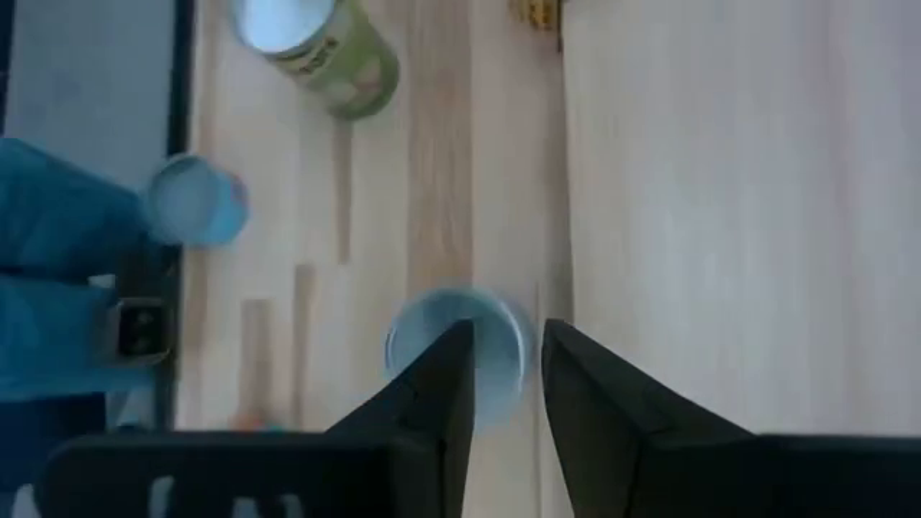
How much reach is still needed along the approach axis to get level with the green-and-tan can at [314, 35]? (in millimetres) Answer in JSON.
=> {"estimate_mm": 185}
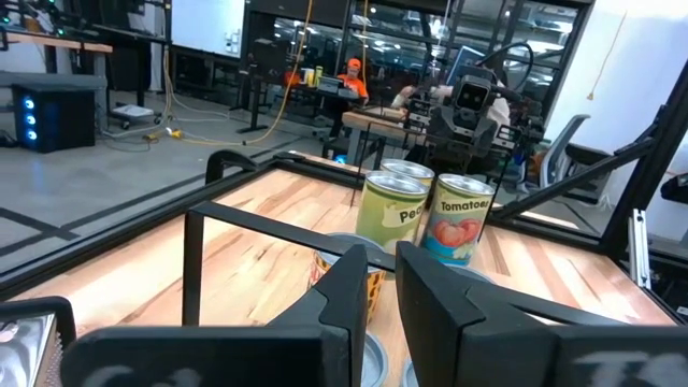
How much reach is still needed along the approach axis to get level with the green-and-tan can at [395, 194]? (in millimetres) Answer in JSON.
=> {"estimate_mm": 223}
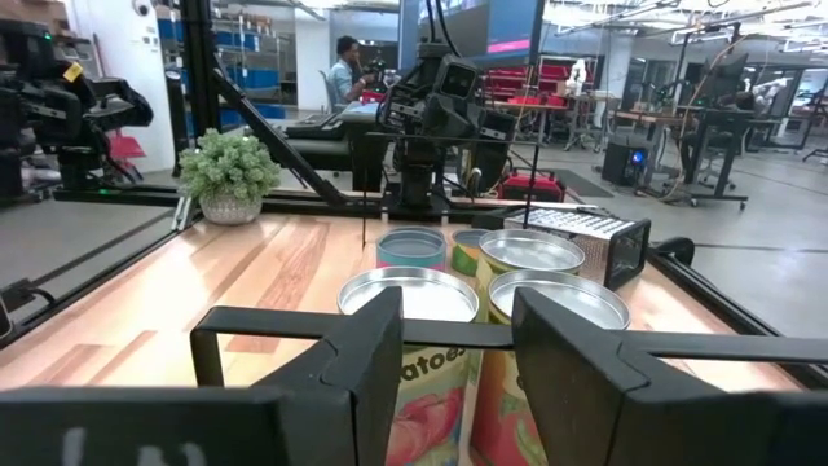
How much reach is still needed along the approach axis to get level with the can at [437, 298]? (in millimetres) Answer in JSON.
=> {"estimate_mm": 87}
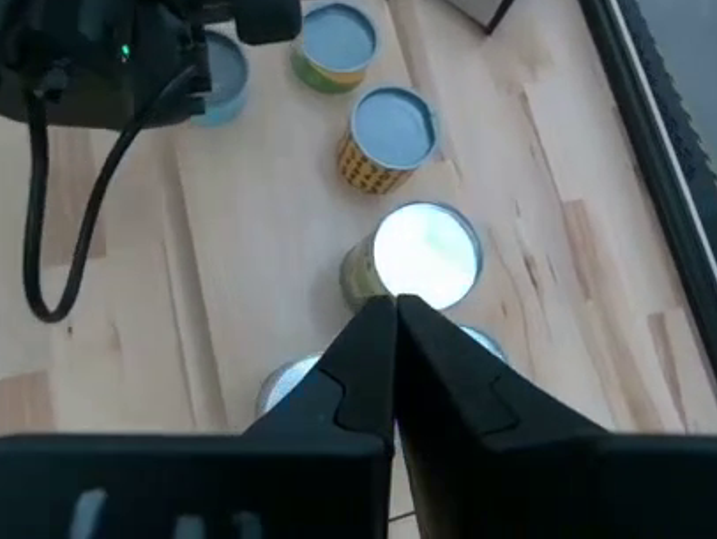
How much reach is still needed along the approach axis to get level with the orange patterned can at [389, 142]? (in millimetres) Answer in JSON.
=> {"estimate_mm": 301}
